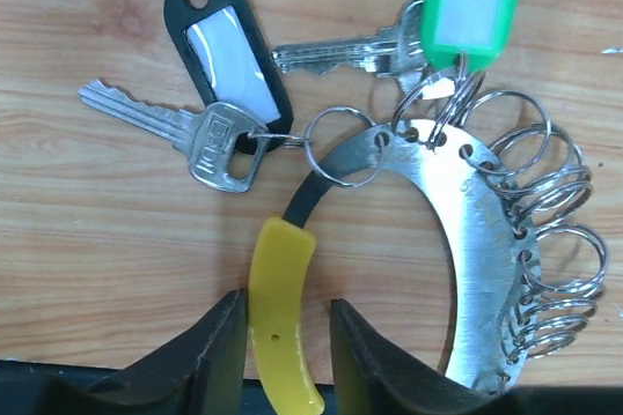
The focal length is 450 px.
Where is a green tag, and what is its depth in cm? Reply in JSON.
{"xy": [470, 4], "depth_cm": 10.8}
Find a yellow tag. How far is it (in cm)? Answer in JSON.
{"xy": [285, 247], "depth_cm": 13.7}
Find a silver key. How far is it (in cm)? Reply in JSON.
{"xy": [205, 136], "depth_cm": 12.5}
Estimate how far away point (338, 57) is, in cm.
11.7
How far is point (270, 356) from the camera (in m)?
0.152
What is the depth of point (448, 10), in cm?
10.9
